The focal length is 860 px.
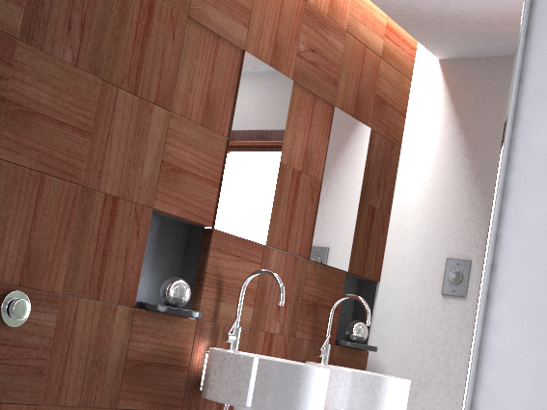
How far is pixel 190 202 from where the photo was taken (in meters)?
1.38

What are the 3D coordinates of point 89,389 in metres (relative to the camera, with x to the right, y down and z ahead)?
(-0.31, 0.31, 1.41)

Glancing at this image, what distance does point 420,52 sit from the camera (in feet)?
3.95

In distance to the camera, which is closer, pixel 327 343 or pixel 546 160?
pixel 546 160

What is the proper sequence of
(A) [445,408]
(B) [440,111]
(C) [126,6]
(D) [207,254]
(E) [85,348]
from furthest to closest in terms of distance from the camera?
(C) [126,6] > (E) [85,348] > (D) [207,254] > (B) [440,111] > (A) [445,408]

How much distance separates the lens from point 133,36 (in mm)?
1535

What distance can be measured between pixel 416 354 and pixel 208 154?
477 mm

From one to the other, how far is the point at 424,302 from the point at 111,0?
2.79ft

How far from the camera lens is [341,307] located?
1.18m

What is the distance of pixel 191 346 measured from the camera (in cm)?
131

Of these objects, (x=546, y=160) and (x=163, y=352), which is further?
(x=163, y=352)

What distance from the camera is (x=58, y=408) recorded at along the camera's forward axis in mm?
1441

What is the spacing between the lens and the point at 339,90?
1264 millimetres

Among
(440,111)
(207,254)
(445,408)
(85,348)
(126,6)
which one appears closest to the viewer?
(445,408)

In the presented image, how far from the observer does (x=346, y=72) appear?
126 centimetres

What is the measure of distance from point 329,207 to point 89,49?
63 centimetres

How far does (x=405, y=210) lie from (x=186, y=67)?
1.61ft

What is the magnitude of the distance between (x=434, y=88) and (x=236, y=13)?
388 mm

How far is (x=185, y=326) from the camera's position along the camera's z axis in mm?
1325

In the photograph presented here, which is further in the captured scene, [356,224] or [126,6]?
[126,6]

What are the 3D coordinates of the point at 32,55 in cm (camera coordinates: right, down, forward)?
(-48, -30, 169)

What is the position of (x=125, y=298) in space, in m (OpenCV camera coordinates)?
(-0.25, 0.16, 1.41)

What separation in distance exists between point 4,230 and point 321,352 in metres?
0.75
